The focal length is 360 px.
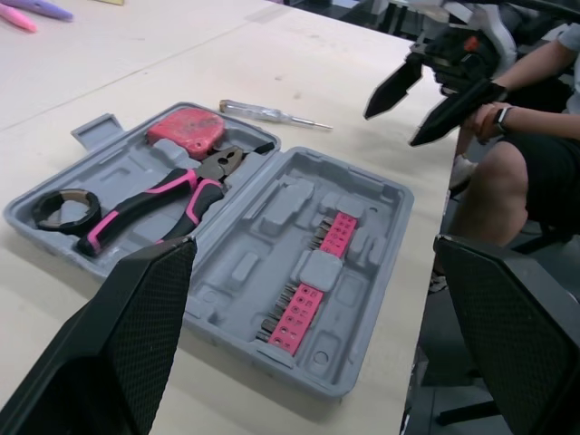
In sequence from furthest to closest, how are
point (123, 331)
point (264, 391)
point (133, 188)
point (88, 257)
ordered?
1. point (133, 188)
2. point (88, 257)
3. point (264, 391)
4. point (123, 331)

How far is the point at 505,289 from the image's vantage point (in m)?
0.070

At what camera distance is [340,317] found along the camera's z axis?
0.701ft

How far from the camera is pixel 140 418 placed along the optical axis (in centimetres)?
6.6

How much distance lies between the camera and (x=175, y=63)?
0.447 m

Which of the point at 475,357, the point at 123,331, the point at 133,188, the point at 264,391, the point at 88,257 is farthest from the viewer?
the point at 133,188

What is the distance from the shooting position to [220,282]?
0.219m

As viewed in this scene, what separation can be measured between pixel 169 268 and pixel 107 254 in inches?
6.73

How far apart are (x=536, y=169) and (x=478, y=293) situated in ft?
3.117

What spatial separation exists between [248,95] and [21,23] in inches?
12.50

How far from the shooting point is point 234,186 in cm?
28.0

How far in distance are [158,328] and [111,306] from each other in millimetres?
15

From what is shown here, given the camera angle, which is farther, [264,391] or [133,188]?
[133,188]

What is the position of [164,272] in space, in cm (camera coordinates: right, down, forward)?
(-2.6, 1.2, 7.8)

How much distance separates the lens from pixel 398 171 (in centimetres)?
34.5

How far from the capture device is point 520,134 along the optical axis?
0.885 meters

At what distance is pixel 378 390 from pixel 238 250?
0.119 m

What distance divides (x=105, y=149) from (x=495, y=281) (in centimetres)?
28.8

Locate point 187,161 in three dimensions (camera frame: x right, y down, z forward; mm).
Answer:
(-81, -47, 298)

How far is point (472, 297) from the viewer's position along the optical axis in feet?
0.271

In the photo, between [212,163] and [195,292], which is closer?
[195,292]

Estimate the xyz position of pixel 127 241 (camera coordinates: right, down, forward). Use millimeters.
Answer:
(-103, 16, 235)

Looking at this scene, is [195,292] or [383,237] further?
[383,237]
